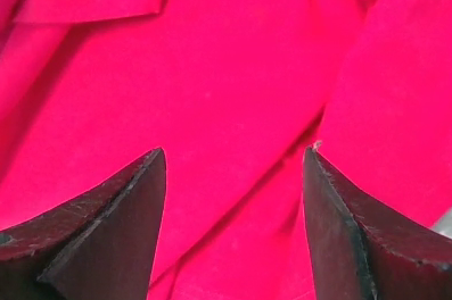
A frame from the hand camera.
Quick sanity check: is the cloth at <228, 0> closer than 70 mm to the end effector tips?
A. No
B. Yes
A
